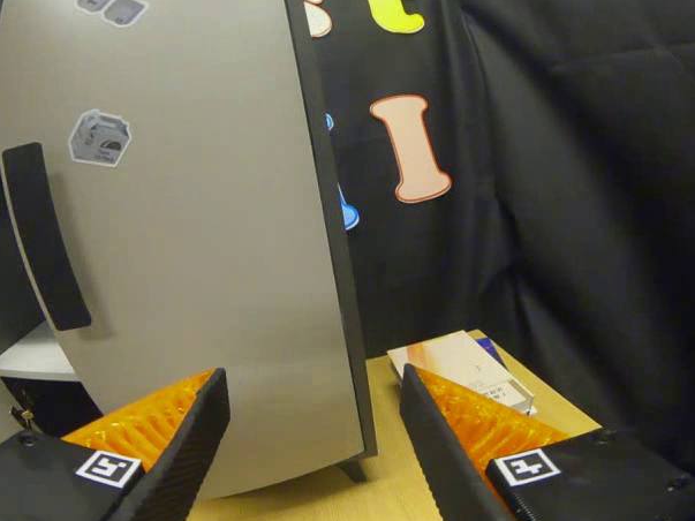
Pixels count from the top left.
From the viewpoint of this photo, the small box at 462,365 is 61 cm away.
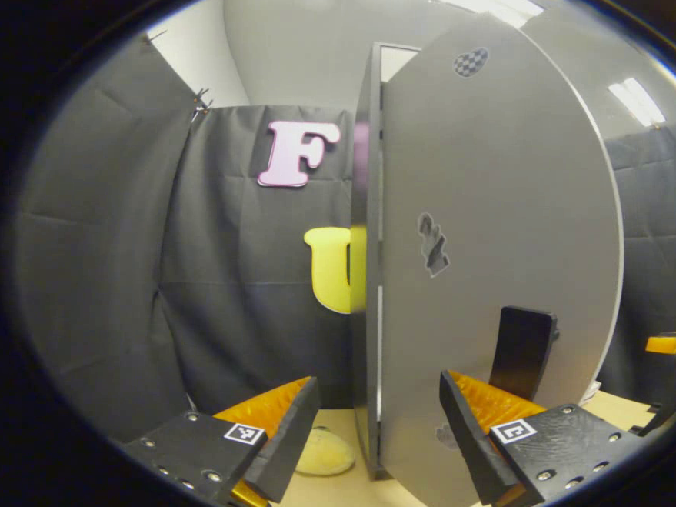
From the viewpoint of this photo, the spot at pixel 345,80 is 180 cm away.
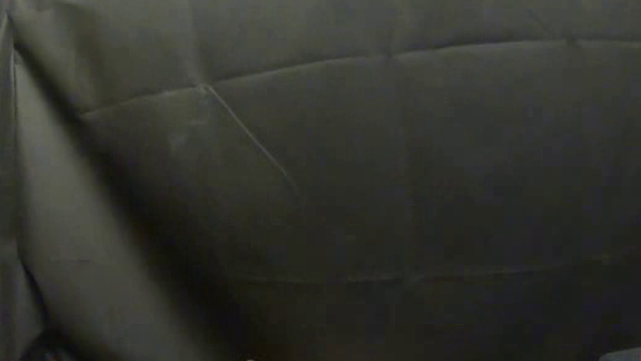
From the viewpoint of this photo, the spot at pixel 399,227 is 58 cm away.
